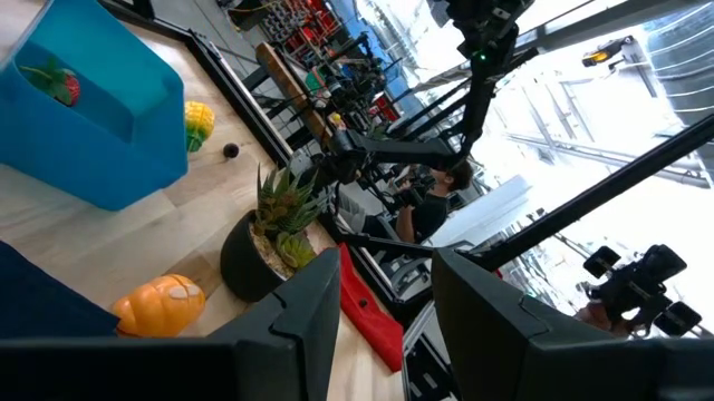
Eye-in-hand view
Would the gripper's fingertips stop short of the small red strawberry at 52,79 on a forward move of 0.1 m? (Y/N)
Y.

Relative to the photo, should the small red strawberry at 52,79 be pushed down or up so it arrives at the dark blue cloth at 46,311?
Down.

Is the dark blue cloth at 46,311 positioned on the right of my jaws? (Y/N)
N.

